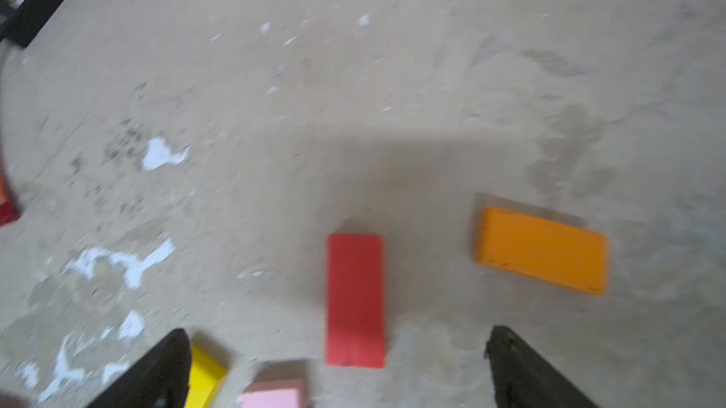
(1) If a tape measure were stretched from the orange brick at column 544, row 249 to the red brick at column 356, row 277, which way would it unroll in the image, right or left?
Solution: Left
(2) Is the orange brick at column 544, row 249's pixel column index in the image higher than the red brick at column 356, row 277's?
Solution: Yes
